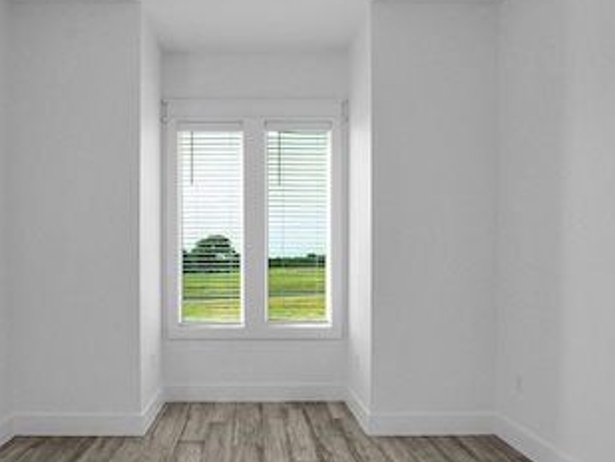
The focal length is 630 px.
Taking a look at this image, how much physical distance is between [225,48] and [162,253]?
1.64 m

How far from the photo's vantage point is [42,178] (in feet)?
12.6

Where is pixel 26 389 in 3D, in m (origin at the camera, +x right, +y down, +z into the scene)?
(-1.79, 1.01, 3.78)

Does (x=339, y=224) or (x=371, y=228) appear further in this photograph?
(x=339, y=224)

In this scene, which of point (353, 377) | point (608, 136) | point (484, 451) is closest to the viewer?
point (608, 136)

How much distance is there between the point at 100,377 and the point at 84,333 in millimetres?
296

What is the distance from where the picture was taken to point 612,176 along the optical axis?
114 inches

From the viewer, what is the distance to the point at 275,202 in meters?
4.99

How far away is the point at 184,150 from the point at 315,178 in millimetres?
1063

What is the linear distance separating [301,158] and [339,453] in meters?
2.36

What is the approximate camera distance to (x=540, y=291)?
3.52 metres

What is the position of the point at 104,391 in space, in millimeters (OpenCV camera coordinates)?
(-1295, 1020, 3823)

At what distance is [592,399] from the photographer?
2978 mm

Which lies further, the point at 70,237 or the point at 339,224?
the point at 339,224

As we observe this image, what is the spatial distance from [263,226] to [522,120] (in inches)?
80.1

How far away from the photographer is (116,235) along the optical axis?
3.88m

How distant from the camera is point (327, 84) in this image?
5.01m

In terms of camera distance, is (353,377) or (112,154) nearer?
(112,154)

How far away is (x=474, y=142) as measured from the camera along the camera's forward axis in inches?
164

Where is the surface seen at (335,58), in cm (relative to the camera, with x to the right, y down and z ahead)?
(20, -133, 502)

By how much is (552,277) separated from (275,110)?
2.48 metres

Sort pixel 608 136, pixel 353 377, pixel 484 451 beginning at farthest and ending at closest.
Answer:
1. pixel 353 377
2. pixel 484 451
3. pixel 608 136

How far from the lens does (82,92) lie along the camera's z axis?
3.90 metres
